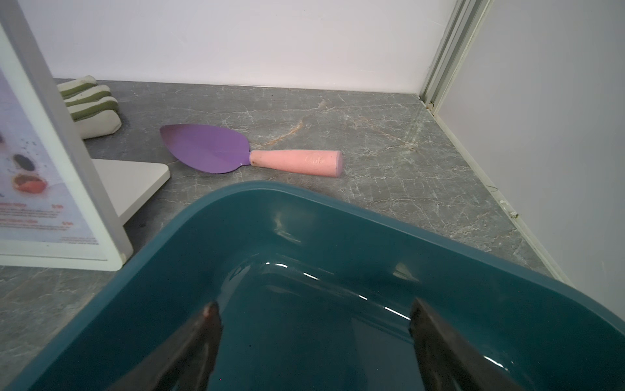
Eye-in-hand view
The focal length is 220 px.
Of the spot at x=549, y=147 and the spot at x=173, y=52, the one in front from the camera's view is the spot at x=549, y=147.
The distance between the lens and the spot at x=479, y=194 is 10.1 in.
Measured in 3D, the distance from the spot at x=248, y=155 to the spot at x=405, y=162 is 7.6 in.
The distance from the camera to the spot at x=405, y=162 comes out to 11.0 in.
